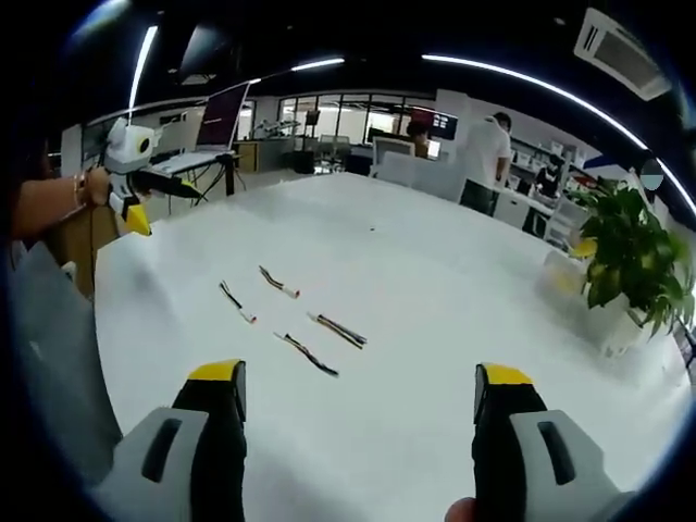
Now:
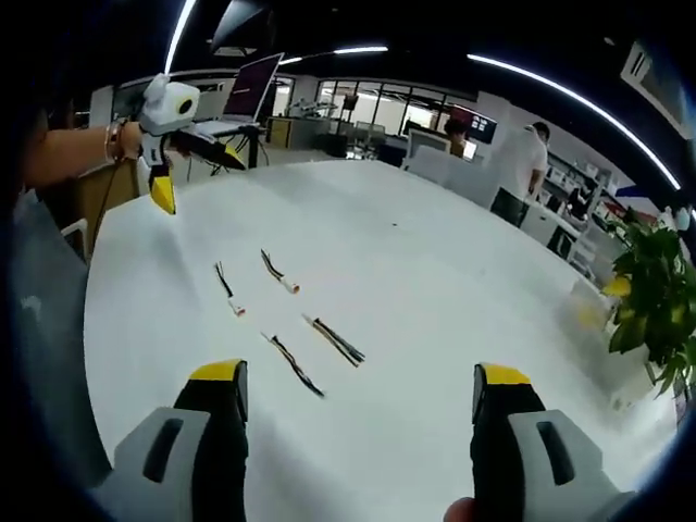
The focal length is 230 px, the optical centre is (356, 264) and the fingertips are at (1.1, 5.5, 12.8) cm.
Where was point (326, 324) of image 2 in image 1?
[329, 318]
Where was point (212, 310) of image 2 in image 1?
[225, 321]
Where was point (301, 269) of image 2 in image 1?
[298, 276]
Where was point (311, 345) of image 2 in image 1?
[319, 337]
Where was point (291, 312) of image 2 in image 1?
[297, 313]
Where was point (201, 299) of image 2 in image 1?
[213, 314]
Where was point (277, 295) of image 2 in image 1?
[281, 301]
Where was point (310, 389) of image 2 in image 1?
[324, 371]
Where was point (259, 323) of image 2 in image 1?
[271, 326]
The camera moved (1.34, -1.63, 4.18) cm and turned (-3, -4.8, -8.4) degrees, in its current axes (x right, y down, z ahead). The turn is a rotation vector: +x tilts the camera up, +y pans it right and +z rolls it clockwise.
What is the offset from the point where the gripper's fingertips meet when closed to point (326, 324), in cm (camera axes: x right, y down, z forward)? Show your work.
Match in image 1: (329, 318)
Lens distortion: small
Without the rotation = (329, 318) rotated by (3, 4.8, 8.4) degrees = (342, 302)
Disparity in y = 302 - 324 = -22 px
Pixels from centre = 302 - 264 = 38 px
Depth = (focal length * move down - pixels from centre * move ahead) / disparity = (230 * (-1.63) - 38 * 4.18) / (-22) = (-374.9 - 158.84) / (-22) = -533.74 / (-22) = 24.3 cm
Right of the camera ~ -3.2 cm
Down from the camera ~ 6.6 cm
Offset = (right, down, depth) - fingertips = (-3.2, 6.6, 24.3) - (1.1, 5.5, 12.8) = (-4.3, 1.1, 11.5) cm
Between the fingers? no
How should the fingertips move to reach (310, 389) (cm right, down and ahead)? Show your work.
Match in image 1: (324, 371)
Lens distortion: too large to triangulate
Depth by eye ~ 18.0 cm
Right of the camera ~ -4.1 cm
Down from the camera ~ 11.2 cm
Offset = (right, down, depth) - fingertips = (-4.1, 11.2, 18.0) - (1.1, 5.5, 12.8) = (-5.2, 5.7, 5.2) cm
Between the fingers? no
